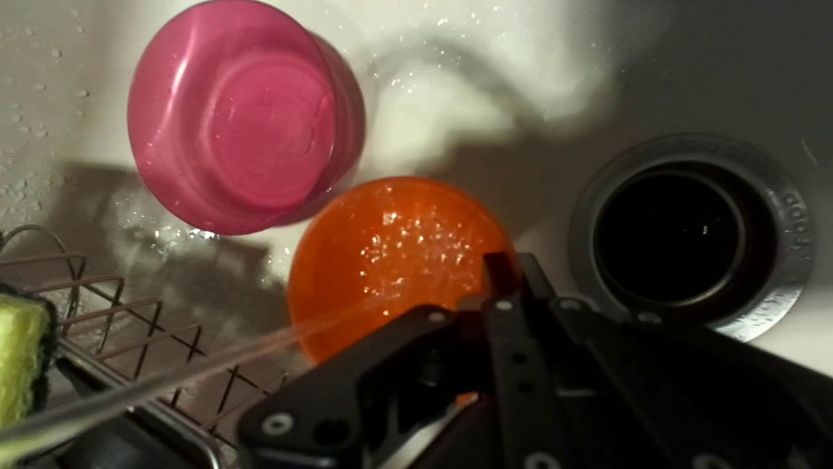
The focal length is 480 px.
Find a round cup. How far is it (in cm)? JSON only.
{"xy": [247, 124], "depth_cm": 29.2}
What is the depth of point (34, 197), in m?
0.28
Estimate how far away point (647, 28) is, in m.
0.24
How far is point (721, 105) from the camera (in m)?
0.24
